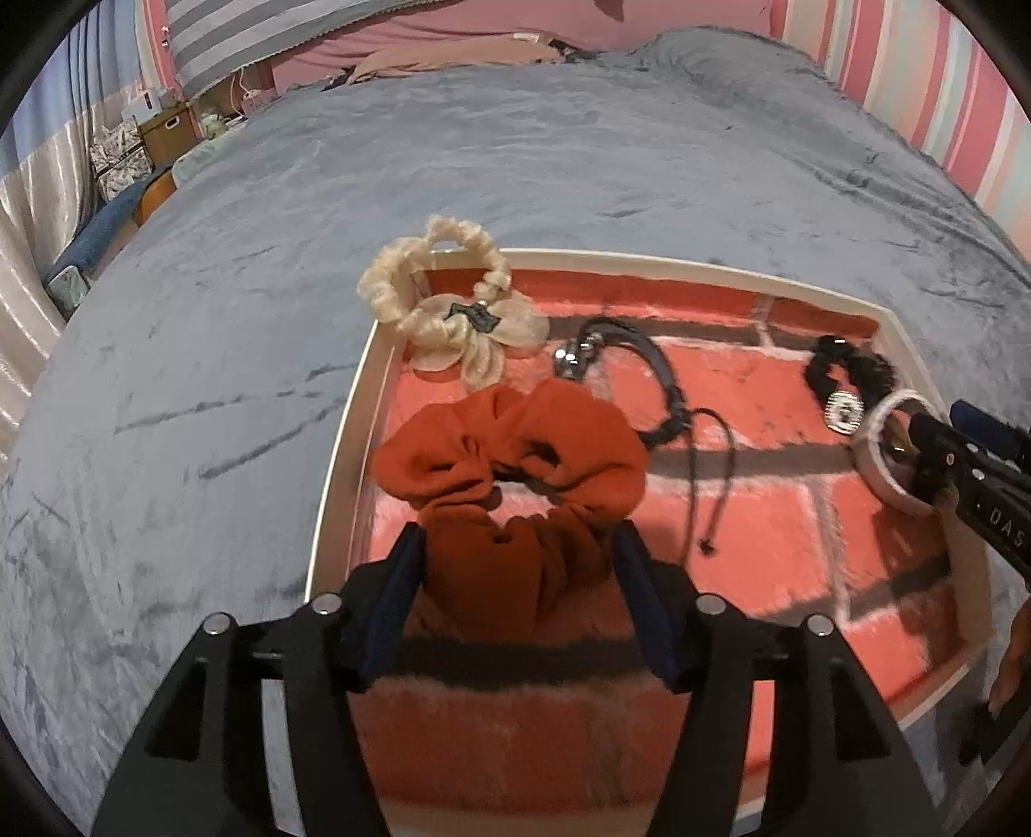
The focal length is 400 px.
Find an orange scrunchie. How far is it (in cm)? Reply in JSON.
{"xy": [495, 579], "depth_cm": 10.9}
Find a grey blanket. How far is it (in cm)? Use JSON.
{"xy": [252, 291], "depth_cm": 23.2}
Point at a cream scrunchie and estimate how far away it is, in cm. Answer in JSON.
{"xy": [395, 286], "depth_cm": 16.3}
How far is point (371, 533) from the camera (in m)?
0.142
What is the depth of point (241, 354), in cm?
19.9
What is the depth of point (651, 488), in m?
0.153
